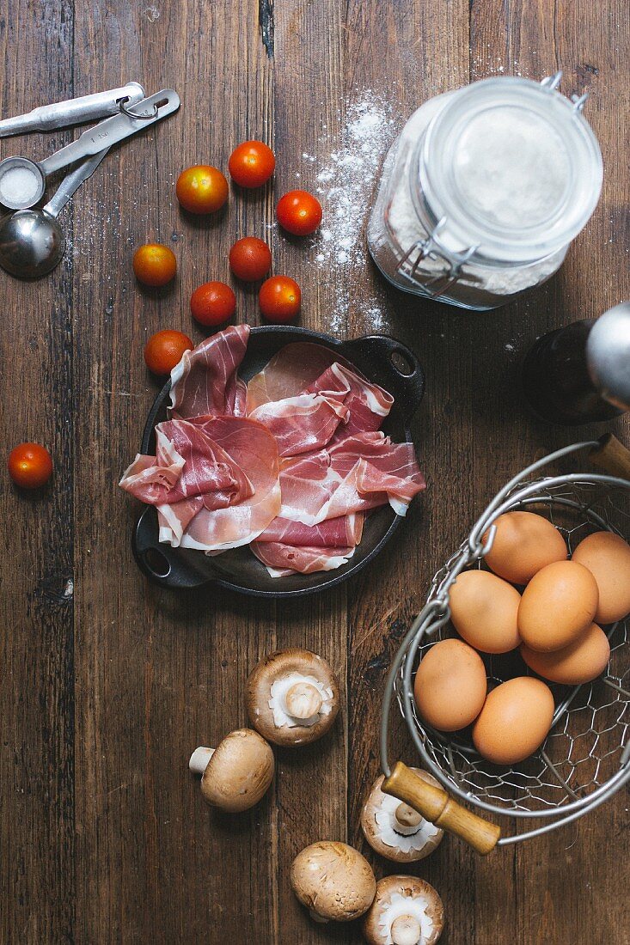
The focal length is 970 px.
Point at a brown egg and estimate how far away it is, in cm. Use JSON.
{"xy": [557, 606], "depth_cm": 52.7}
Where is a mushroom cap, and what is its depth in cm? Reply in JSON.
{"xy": [280, 672], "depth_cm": 57.9}
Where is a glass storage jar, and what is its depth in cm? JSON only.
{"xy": [485, 192], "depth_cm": 49.5}
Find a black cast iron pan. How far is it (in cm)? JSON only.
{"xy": [242, 560], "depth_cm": 58.7}
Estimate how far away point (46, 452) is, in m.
0.588
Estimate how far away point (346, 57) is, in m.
0.598
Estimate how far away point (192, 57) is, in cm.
59.3
